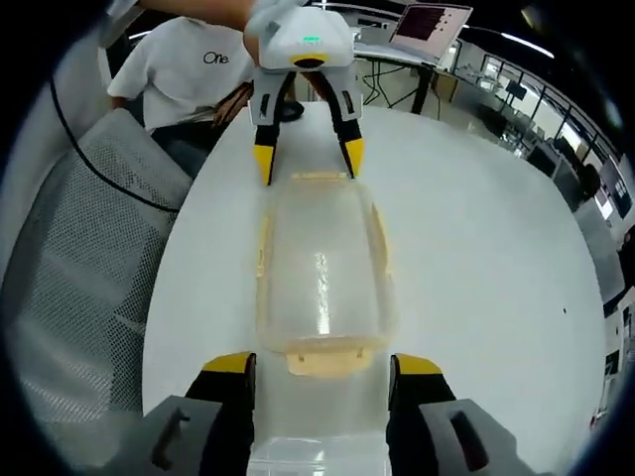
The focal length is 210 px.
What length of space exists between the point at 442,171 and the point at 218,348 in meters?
0.368

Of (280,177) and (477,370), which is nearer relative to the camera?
(477,370)

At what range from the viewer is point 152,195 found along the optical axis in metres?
0.195

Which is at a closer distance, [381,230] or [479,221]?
[381,230]

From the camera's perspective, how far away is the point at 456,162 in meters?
0.294

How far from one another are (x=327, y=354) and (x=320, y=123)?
35.6cm

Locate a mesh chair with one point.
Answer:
(74, 258)

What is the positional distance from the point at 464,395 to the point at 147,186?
411 millimetres

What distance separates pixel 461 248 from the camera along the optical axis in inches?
7.86

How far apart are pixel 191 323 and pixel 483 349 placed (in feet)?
0.901

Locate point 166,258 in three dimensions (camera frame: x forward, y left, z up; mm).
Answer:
(179, 161, -5)

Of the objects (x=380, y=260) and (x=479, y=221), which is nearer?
(x=380, y=260)

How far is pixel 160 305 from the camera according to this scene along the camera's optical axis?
0.154 metres

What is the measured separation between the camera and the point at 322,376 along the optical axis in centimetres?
13.7

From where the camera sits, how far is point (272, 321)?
15.6cm

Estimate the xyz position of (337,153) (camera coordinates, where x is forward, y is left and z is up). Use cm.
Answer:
(27.1, -2.7, 14.2)

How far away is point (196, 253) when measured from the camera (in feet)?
0.602

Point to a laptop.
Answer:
(429,25)

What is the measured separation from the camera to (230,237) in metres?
0.194

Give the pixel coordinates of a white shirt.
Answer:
[193, 69]
